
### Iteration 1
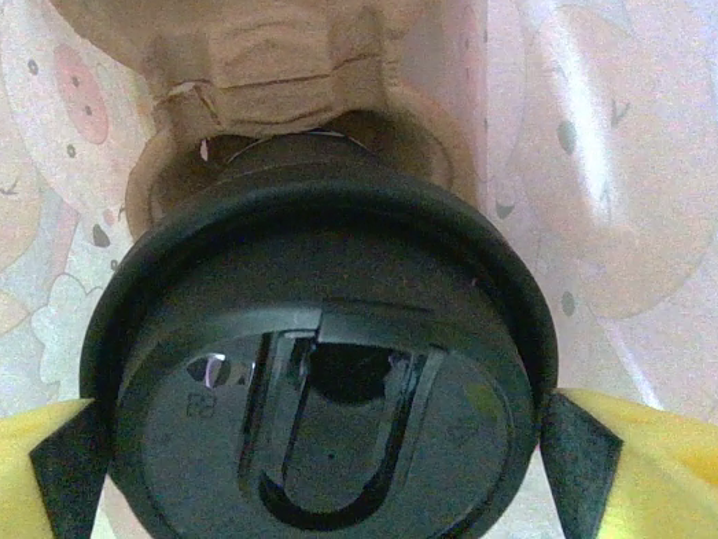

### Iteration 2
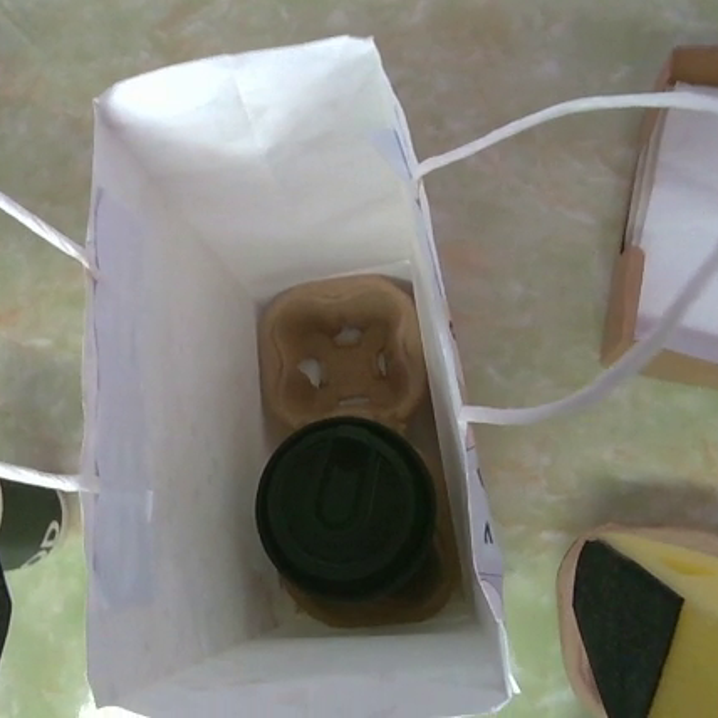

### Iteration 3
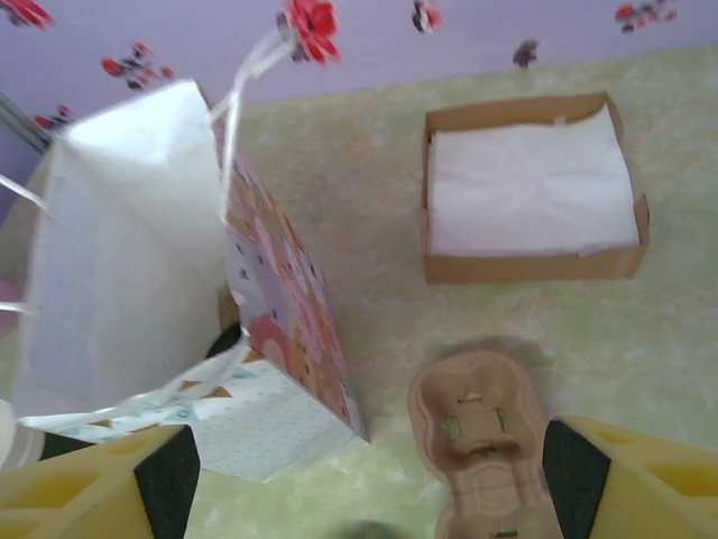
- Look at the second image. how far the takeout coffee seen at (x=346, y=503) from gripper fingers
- 22.8 cm
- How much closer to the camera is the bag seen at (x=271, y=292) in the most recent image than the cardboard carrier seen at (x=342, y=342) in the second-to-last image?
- 22.0 cm
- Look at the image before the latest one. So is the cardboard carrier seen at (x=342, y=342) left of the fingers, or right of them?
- right
